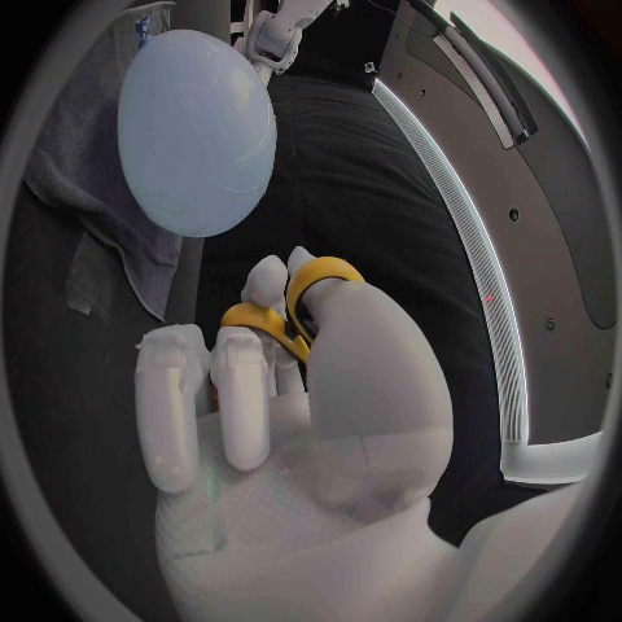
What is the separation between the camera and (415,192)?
1.067m

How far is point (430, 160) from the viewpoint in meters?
1.127

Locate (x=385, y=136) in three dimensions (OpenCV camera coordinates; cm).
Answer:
(74.4, -131.3, 122.6)

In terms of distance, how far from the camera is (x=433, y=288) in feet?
2.848

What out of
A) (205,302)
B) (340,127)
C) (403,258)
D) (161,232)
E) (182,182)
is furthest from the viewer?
(340,127)

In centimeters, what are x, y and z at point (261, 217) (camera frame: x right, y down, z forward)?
(-22.1, -36.7, 78.7)

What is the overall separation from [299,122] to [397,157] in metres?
0.843

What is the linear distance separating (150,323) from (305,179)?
37.88 inches

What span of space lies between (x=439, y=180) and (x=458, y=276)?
0.752 metres

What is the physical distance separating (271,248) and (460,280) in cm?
125.4

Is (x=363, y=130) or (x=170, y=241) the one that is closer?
(x=170, y=241)

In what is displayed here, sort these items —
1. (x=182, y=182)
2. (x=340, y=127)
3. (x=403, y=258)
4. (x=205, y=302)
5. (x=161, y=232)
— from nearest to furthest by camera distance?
(x=182, y=182) < (x=161, y=232) < (x=205, y=302) < (x=403, y=258) < (x=340, y=127)

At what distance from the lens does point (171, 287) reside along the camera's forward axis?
0.246 meters

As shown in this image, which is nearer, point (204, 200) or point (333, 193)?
point (204, 200)

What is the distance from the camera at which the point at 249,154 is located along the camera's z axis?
0.132m

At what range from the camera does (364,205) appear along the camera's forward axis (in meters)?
0.920

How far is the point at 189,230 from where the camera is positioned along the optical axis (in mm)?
155

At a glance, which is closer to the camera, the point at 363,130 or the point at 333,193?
the point at 333,193

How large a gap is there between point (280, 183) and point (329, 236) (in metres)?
0.377

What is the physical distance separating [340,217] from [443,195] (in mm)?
1111

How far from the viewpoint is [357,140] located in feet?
3.630

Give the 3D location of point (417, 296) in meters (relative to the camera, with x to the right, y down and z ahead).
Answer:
(0.606, -0.064, 0.834)

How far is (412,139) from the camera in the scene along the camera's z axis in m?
1.238
